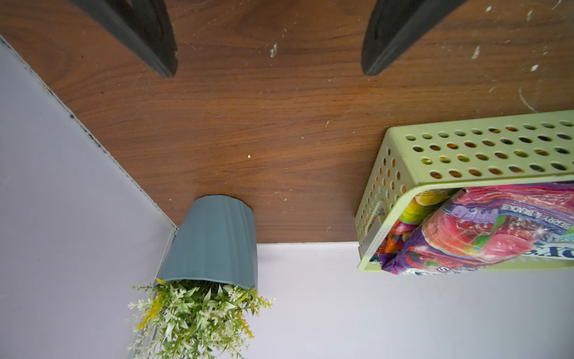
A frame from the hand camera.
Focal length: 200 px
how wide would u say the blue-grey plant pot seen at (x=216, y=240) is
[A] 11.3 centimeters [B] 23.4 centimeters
A
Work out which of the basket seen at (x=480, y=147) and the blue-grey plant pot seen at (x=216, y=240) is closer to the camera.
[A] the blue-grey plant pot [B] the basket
B
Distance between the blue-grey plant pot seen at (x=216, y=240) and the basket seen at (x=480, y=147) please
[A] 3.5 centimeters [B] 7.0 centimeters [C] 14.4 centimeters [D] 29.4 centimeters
D
